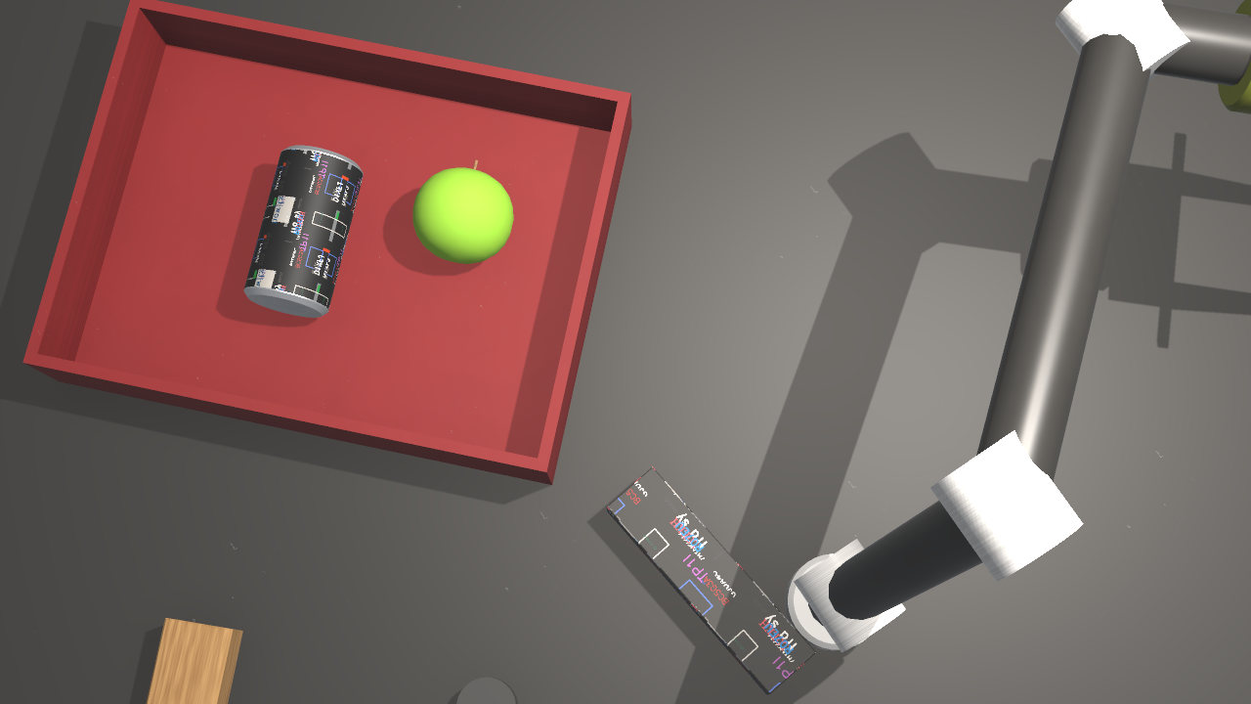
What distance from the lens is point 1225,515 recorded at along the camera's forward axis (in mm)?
1217

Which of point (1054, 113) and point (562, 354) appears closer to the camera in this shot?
point (562, 354)

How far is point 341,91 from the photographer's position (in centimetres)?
129.3

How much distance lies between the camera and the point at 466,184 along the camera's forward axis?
1.197m

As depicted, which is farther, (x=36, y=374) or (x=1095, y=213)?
(x=36, y=374)

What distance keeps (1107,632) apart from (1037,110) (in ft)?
1.381

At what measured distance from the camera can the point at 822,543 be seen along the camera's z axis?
1.215 meters

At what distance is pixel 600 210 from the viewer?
47.03 inches

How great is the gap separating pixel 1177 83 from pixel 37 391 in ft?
3.121

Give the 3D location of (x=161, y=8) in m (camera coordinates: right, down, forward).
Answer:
(-0.363, -0.269, 1.233)

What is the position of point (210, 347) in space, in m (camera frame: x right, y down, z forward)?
(-0.329, -0.003, 1.249)

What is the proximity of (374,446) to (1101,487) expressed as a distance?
1.853ft

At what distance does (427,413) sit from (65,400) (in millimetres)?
287

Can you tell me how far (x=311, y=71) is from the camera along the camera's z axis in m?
1.294

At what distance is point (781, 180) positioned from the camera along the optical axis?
4.188 ft

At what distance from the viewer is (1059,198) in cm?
86.9

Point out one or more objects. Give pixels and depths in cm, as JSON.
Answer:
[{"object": "can", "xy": [304, 231], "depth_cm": 120.1}]

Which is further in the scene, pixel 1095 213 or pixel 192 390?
pixel 192 390
